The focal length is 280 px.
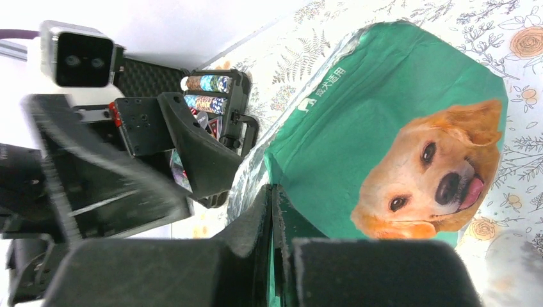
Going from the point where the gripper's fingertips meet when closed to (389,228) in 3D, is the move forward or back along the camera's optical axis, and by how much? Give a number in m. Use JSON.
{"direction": "forward", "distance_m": 0.022}

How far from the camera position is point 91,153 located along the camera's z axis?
0.158m

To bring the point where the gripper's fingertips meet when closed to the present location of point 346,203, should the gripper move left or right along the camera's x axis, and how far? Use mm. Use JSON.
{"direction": "right", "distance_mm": 43}

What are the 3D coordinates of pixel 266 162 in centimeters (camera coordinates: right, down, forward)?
(-0.4, 0.3, 13.6)

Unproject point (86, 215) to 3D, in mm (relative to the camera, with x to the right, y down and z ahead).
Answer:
(-114, 36, 167)

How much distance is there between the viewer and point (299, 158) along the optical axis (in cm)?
14.1

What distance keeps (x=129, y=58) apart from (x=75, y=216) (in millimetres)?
738

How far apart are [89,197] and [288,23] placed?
567 mm

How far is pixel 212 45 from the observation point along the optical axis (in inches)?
29.71

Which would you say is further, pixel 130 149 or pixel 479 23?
pixel 479 23

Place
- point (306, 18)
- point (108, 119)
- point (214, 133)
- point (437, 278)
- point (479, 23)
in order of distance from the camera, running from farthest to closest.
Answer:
point (214, 133), point (306, 18), point (479, 23), point (108, 119), point (437, 278)

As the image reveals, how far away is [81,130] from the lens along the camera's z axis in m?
0.168

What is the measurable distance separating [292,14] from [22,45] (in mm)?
687

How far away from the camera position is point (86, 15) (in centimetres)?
60.4

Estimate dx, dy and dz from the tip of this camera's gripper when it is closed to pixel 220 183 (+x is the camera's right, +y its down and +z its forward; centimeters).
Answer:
(-4.3, 0.3, 7.7)

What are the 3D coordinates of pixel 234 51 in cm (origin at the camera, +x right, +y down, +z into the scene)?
(-10.6, -27.9, 73.2)

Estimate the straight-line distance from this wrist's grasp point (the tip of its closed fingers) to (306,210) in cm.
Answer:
2.2

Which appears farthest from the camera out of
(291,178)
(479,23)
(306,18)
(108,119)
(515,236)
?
(306,18)

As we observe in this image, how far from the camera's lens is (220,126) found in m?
0.649

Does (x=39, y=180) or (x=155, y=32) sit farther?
(x=155, y=32)

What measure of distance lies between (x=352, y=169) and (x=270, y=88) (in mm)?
505

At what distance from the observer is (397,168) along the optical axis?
0.162 m

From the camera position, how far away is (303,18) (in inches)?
23.09

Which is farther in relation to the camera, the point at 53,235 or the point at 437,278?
the point at 53,235

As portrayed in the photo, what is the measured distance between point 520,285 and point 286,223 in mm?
397

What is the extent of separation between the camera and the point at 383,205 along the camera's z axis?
0.542 feet

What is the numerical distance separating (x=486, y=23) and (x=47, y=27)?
0.492m
